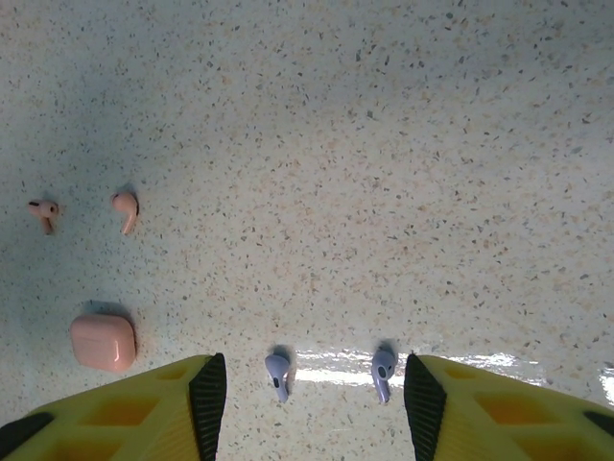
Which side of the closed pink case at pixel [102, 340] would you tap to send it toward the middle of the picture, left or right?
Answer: left
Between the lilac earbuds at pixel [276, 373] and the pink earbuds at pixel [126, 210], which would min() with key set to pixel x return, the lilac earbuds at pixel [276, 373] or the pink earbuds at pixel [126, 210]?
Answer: the pink earbuds
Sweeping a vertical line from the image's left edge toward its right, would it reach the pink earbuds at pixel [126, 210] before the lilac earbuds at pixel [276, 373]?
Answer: yes
